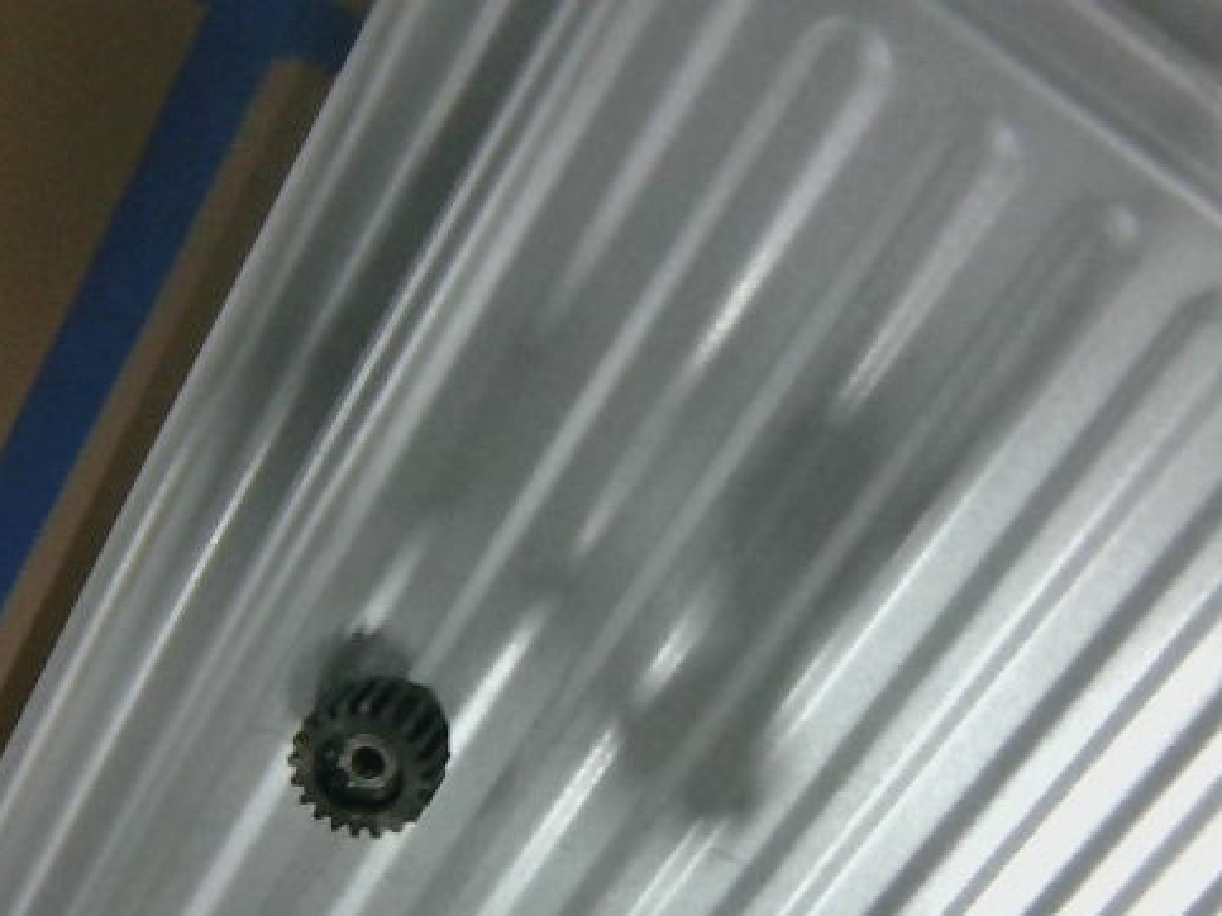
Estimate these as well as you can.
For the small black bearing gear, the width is 0.021 meters.
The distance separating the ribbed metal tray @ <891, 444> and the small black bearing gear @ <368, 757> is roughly 0.087 meters.
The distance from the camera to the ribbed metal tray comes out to 0.160 meters.
